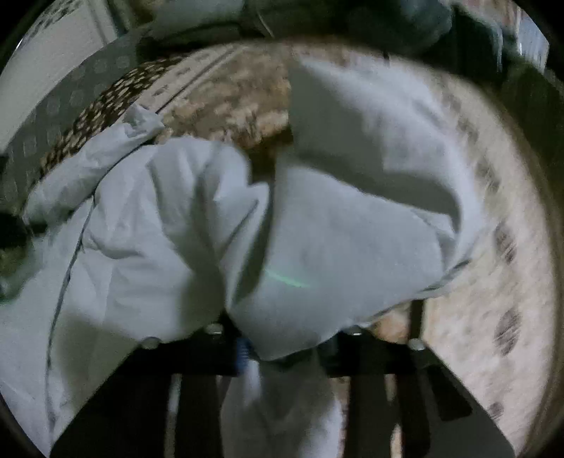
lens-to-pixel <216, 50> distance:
47.5 cm
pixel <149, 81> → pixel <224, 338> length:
72.0 cm
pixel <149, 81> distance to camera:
44.1 cm
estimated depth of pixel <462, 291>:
14.3 cm
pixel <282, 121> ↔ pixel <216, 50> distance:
52.3 cm
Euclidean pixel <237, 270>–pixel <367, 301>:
5.8 cm
